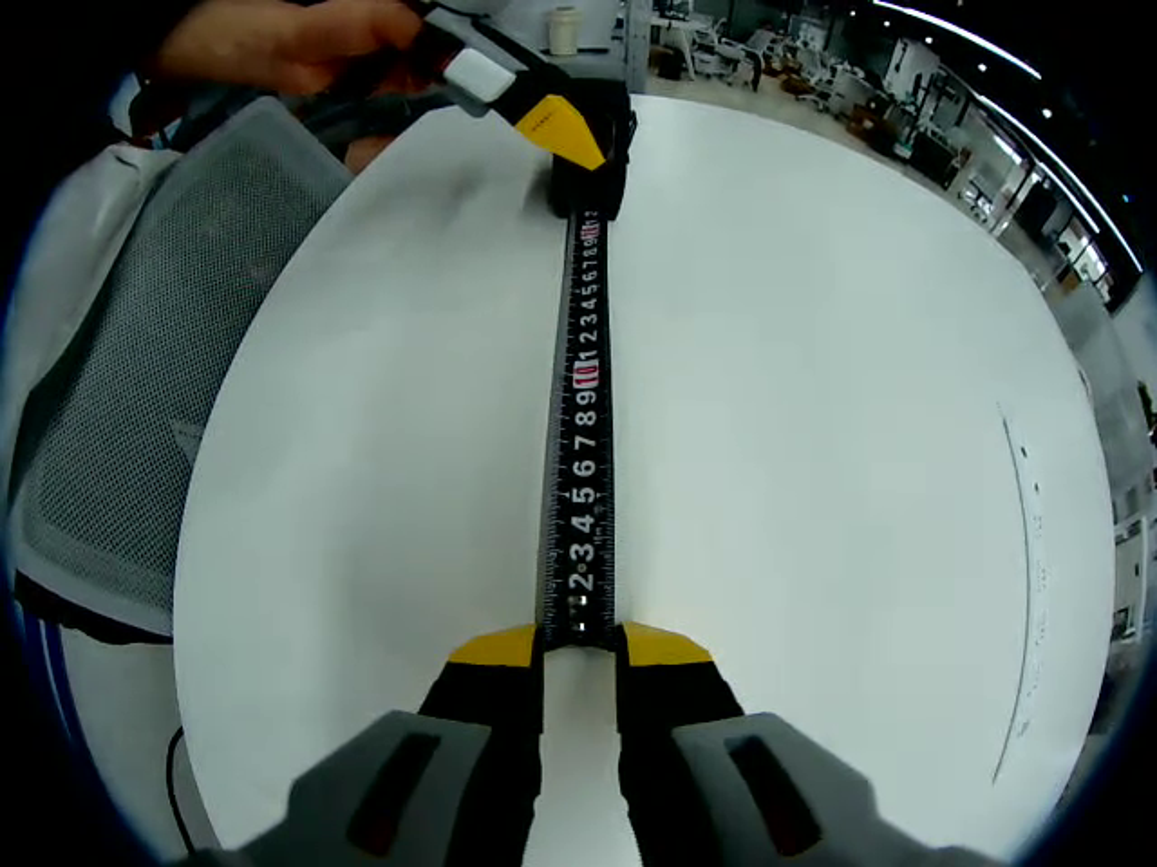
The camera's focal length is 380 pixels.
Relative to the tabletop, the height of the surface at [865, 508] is 0.0 cm.
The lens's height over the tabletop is 14.2 cm.
